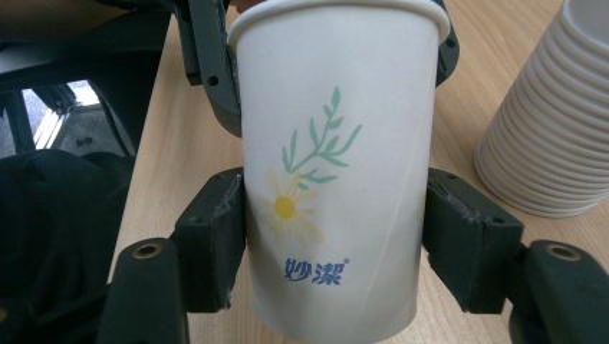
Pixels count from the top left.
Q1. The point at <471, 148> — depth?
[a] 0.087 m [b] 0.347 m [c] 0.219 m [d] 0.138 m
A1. c

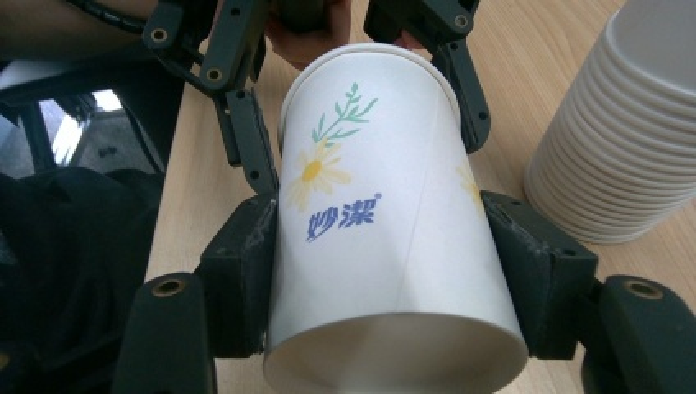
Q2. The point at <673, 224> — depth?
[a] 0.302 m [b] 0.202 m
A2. b

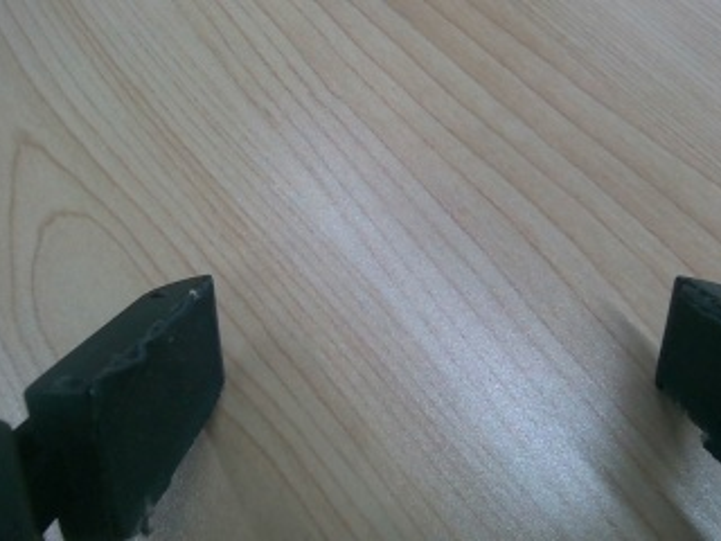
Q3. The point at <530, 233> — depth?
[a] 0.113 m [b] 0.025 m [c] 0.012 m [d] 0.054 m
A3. a

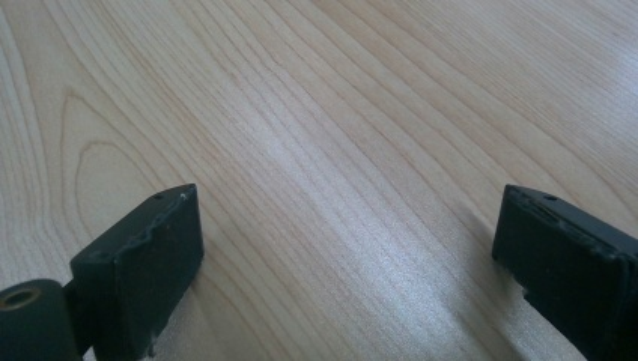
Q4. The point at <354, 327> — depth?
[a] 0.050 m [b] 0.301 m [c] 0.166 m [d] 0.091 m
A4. d

